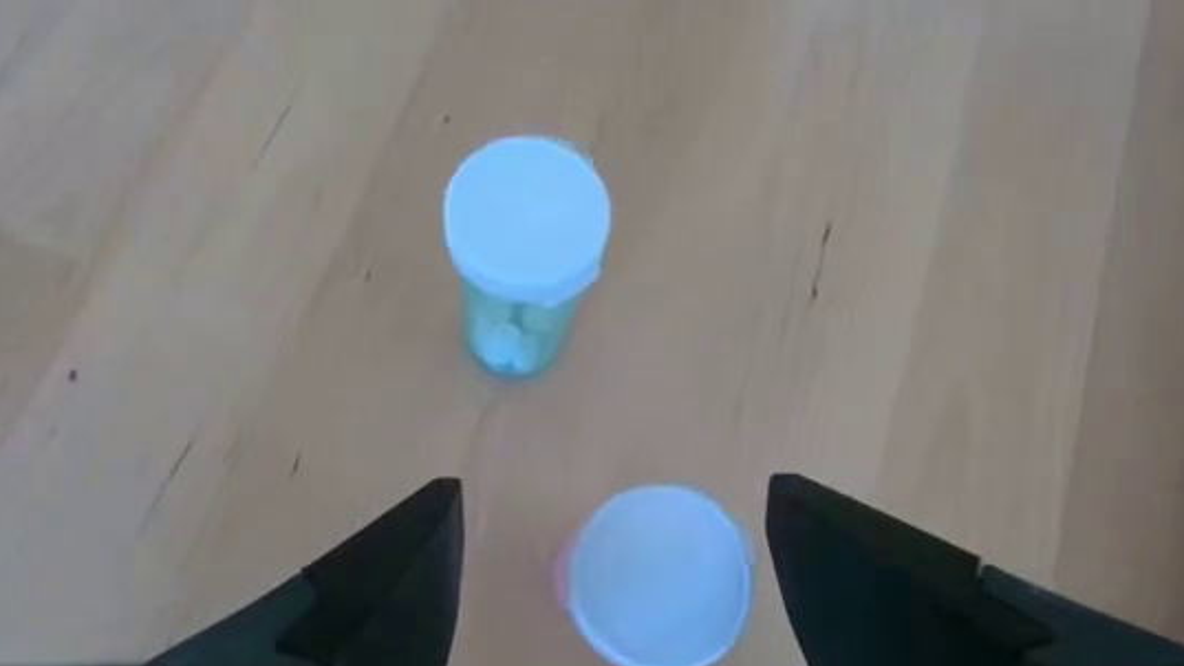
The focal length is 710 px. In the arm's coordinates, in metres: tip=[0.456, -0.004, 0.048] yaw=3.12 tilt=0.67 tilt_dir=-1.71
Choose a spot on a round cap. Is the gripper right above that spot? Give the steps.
Round cap: pixel (525, 195)
Spot straight below the gripper: (623, 513)
Gap right in the picture: about -0.016 m
Gap up in the picture: about 0.049 m
Picture right, in the arm's axes = (cos(yaw), sin(yaw)) = (cos(3.12), sin(3.12)) = (-1.000, 0.022)
Picture up, in the arm's axes = (-sin(yaw), cos(yaw)) = (-0.022, -1.000)
Move = gap right * picture right + gap up * picture up = -0.016 * (-1.000, 0.022) + 0.049 * (-0.022, -1.000) = (0.015, -0.049) m
Goal = tip + move = (0.456, -0.004) + (0.015, -0.049) = (0.471, -0.053) m
Length of the move = sqrt(0.015^2 + (-0.049)^2) = 0.051 m
Lined up (within 0.02 m)? 0.051 >= 0.02, so no
